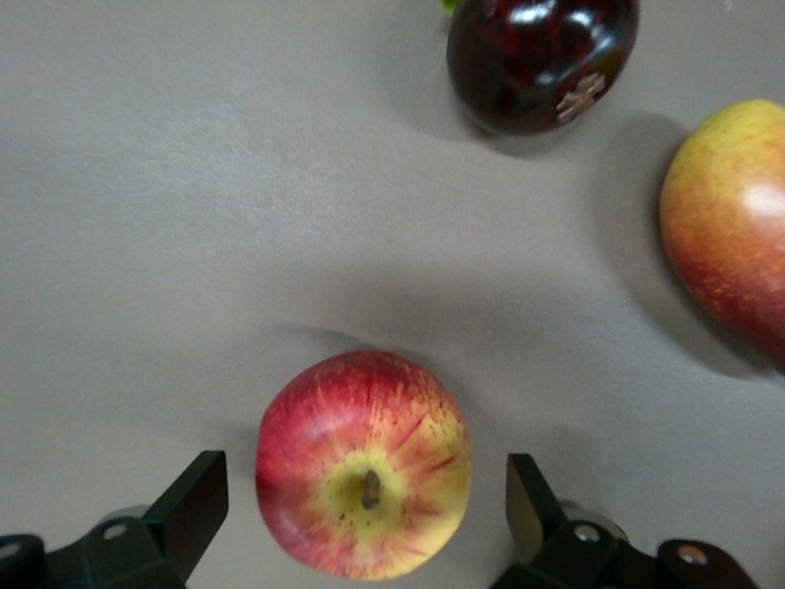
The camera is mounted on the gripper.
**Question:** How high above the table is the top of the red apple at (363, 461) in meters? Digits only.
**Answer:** 0.065

